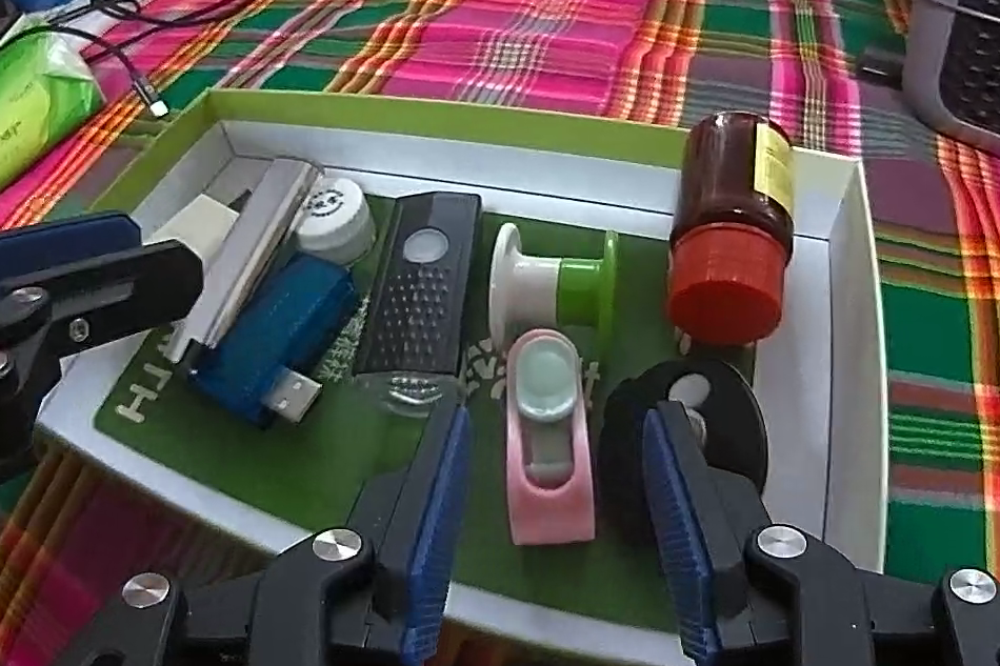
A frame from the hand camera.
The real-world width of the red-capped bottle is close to 29 millimetres.
